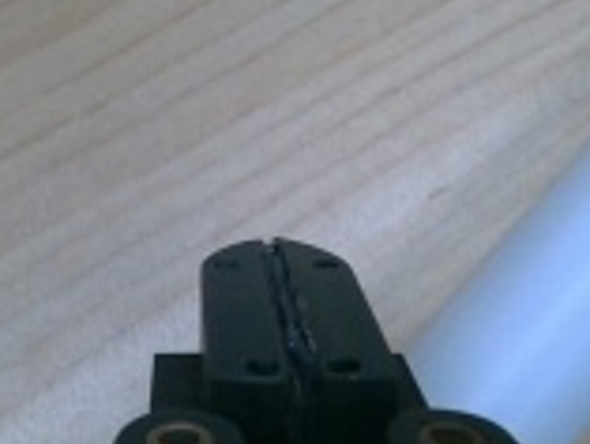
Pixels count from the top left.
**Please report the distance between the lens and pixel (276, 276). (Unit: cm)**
9.7

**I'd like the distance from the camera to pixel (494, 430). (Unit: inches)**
3.0

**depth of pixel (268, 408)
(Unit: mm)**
77

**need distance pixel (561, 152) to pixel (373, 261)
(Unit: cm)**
3.8

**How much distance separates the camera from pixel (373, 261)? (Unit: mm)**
135

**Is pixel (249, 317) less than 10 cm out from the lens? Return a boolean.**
True

